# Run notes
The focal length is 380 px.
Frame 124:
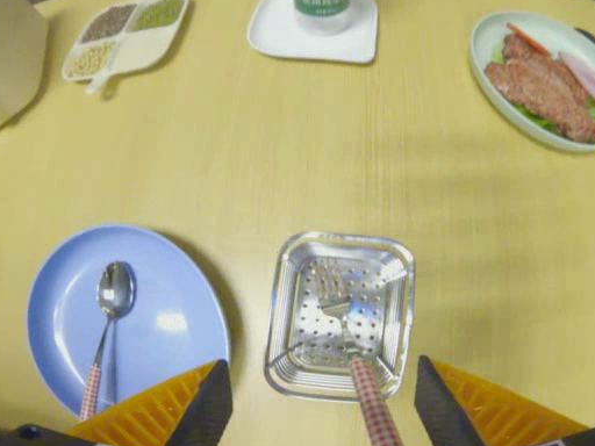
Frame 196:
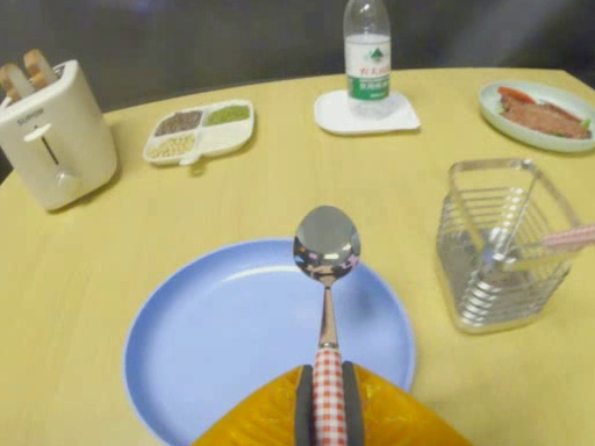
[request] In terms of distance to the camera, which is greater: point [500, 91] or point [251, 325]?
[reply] Point [500, 91], I'd say.
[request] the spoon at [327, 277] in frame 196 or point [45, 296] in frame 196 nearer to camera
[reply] Going with the spoon at [327, 277] in frame 196.
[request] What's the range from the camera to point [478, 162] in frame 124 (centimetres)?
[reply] Close to 31.2 centimeters.
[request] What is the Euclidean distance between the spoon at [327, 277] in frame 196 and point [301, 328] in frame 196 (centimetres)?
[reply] About 10.1 centimeters apart.
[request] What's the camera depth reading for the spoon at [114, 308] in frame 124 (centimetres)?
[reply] Close to 30.4 centimeters.
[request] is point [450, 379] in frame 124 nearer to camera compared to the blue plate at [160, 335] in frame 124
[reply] yep
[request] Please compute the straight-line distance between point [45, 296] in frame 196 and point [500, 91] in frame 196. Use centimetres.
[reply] Approximately 68.1 centimeters.
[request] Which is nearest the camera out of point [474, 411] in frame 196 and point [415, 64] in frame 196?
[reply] Point [474, 411] in frame 196, it seems.
